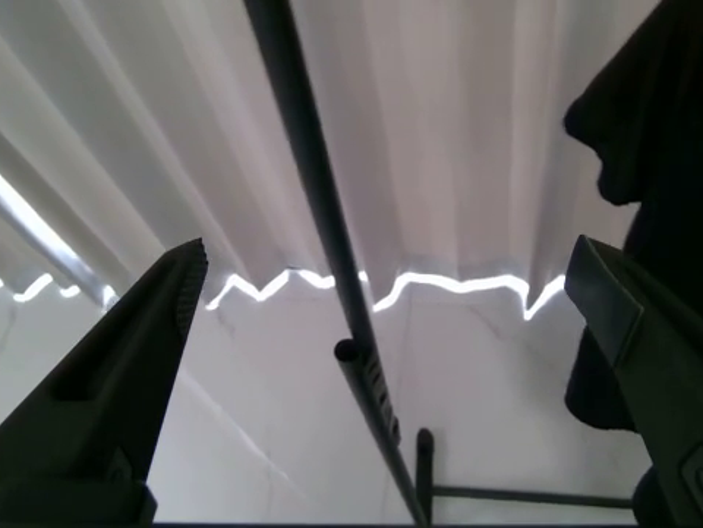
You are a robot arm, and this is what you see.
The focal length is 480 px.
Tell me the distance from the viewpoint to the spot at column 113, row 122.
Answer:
104.5cm
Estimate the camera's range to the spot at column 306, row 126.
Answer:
24.4cm
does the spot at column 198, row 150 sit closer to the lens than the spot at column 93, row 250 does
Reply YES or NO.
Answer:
YES
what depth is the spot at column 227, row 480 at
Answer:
111.5cm
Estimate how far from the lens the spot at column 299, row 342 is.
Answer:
131.3cm
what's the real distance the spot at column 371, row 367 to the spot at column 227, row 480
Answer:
85.0cm
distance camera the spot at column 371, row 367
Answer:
44.1cm
